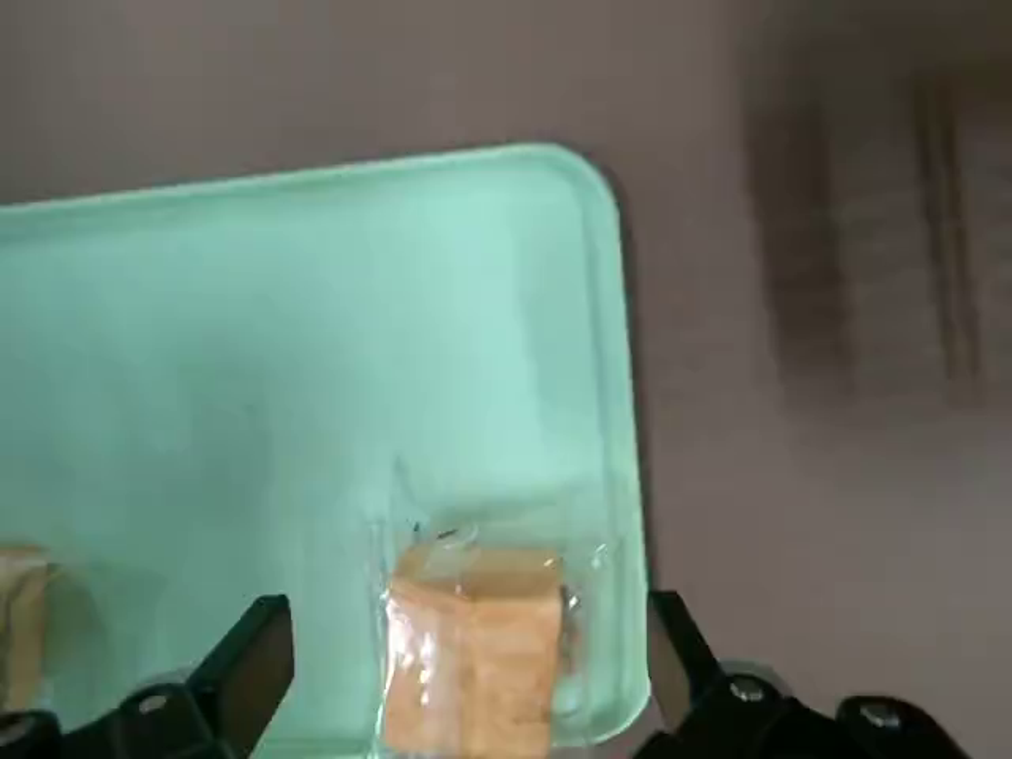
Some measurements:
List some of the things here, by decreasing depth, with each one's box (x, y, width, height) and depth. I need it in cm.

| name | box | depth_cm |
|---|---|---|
| green tray | [0, 145, 648, 611] | 27.7 |
| plastic-wrapped bread | [384, 542, 179, 215] | 23.6 |

